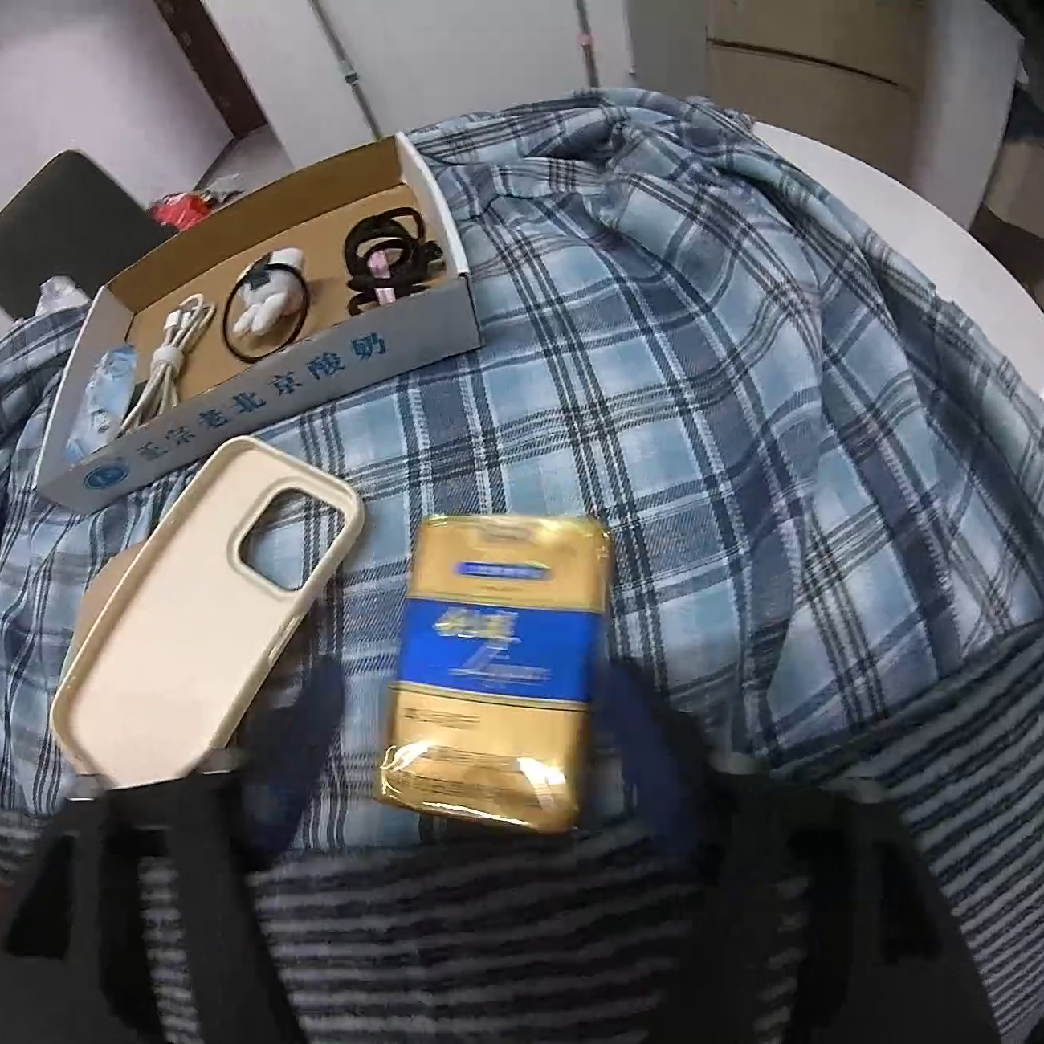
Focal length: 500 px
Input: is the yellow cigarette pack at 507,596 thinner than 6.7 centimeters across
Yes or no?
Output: yes
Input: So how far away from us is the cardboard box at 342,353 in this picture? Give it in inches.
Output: 7.0 inches
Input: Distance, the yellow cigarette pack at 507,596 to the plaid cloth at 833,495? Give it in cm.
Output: 12.4 centimeters
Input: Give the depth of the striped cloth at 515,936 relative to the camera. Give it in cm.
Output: 9.2 centimeters
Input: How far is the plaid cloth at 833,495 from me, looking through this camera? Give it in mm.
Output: 140 millimeters
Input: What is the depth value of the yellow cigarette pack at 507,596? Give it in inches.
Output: 4.8 inches
